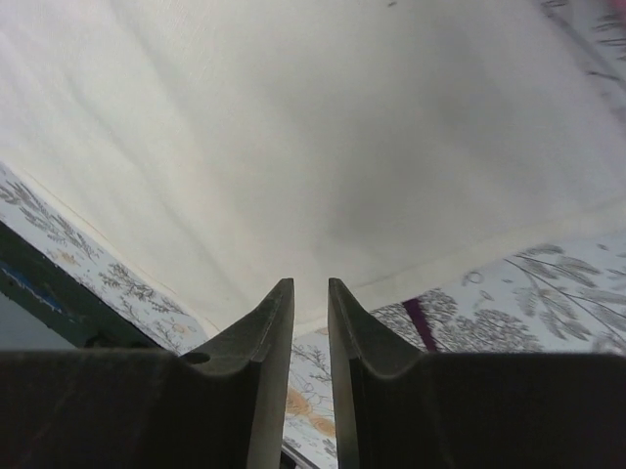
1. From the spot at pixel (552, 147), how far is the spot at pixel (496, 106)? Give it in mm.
Roughly 22 millimeters
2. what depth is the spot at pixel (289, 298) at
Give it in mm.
Roughly 121 millimeters
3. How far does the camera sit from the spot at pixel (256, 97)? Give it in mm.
Roughly 146 millimeters
